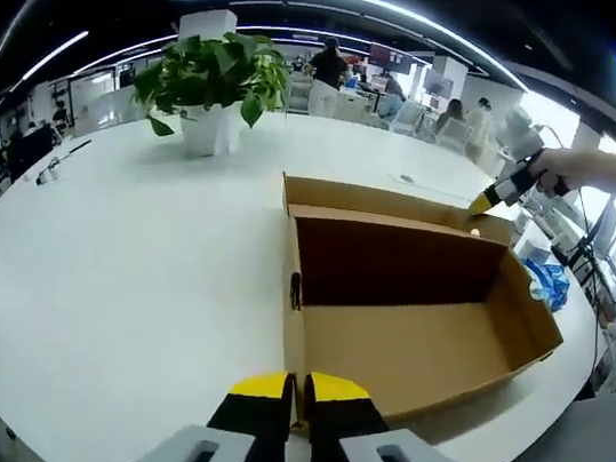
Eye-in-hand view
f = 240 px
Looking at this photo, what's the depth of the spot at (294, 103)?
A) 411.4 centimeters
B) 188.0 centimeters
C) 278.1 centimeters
C)

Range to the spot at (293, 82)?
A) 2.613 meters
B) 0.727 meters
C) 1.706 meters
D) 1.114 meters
A)

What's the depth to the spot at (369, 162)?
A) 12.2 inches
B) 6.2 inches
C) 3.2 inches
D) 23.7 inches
D)

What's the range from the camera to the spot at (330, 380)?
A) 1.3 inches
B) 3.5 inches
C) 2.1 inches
B)

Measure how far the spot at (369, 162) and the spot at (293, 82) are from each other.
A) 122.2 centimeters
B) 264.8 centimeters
B)

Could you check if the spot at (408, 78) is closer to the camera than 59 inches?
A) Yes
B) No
B)

